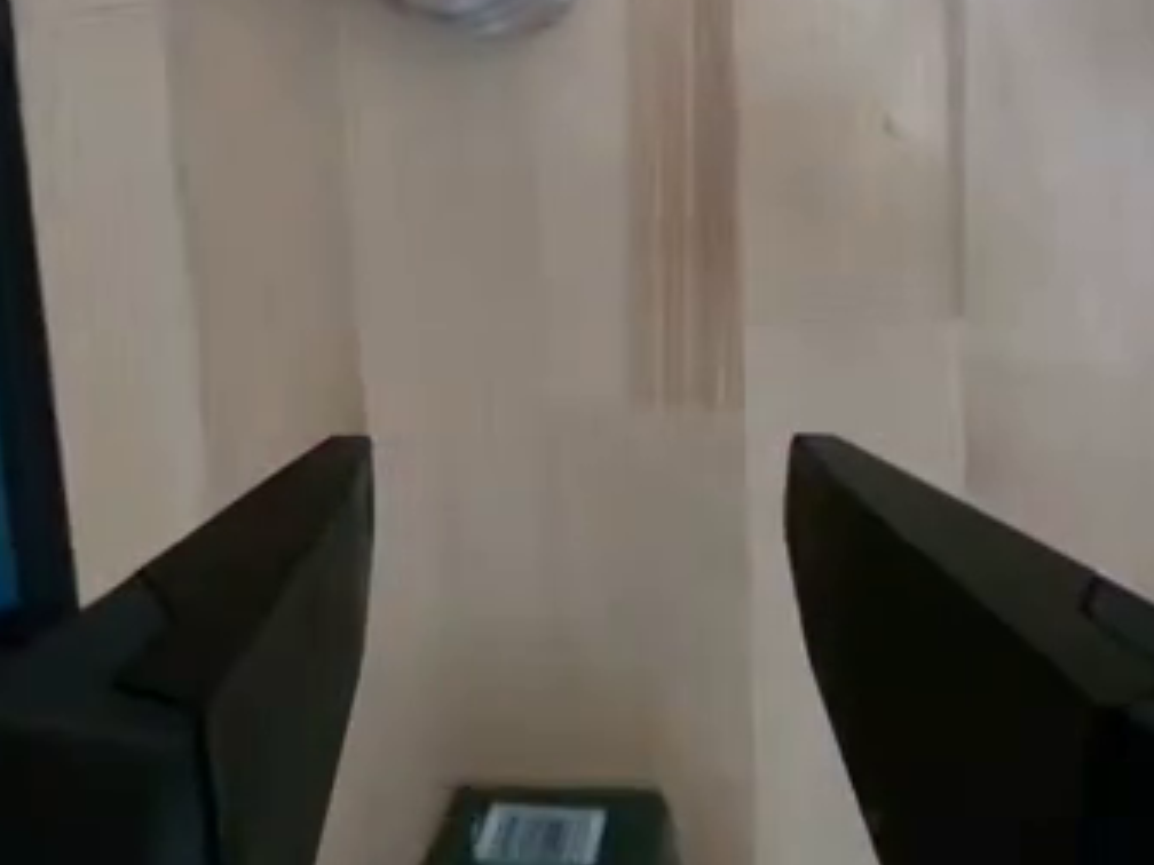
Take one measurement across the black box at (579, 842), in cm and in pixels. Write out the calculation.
Physical span ~ 5.6 cm
Endpoints: (434, 842), (671, 842)
Apparent span = 671 - 434 = 237 px
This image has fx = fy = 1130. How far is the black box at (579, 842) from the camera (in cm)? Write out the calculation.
Distance from the camera = focal length * physical span / apparent span = 1130 * 5.6 / 237 = 26.7 cm
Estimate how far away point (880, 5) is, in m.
0.24
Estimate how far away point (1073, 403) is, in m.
0.24
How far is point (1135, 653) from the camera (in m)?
0.07
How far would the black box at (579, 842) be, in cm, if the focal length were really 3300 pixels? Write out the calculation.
Distance from the camera = focal length * physical span / apparent span = 3300 * 5.6 / 237 = 78.0 cm
